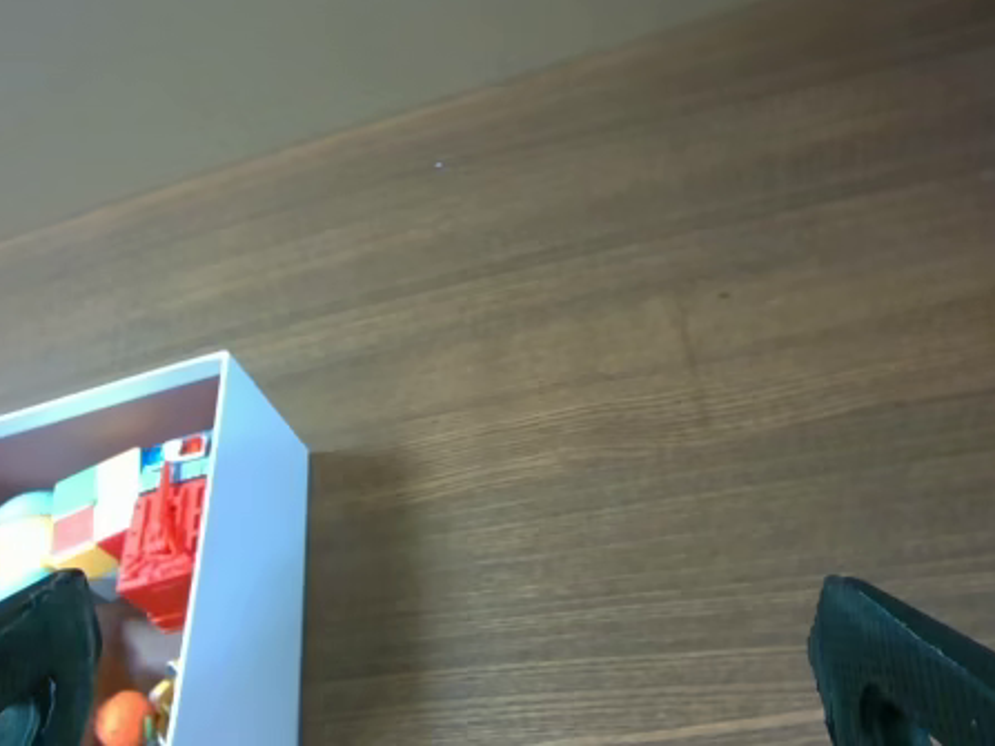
forward end effector travel left to the orange ball (mm) ... 131
lateral correction for the orange ball ... left
